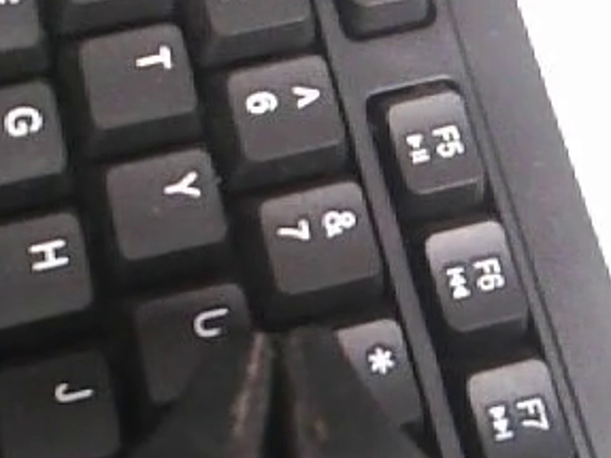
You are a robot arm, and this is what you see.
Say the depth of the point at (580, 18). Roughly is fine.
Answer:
Maybe 181 mm.
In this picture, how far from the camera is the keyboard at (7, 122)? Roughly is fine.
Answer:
141 mm, roughly.
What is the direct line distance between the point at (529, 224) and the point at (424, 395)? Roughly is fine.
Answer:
Somewhere around 28 mm.
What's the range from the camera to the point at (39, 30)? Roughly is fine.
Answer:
Approximately 144 mm.
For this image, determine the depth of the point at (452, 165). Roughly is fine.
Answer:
That's 145 mm.
